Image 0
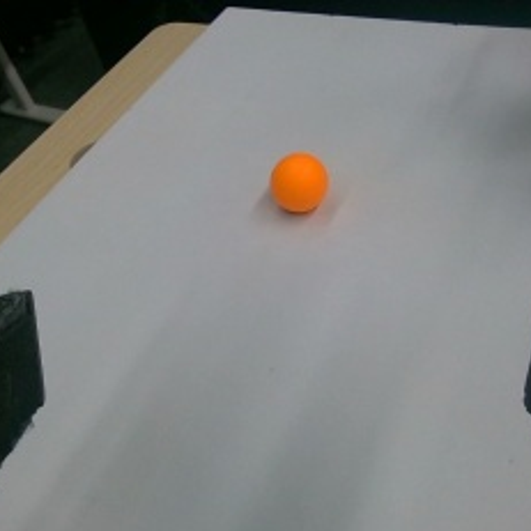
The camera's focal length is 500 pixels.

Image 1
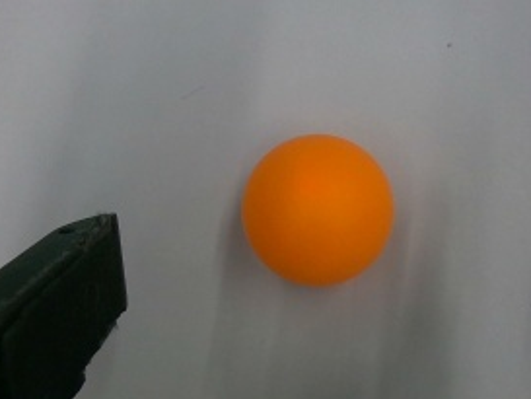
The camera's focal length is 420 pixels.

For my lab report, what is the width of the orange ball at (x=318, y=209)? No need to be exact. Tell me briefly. Just about 4 cm.
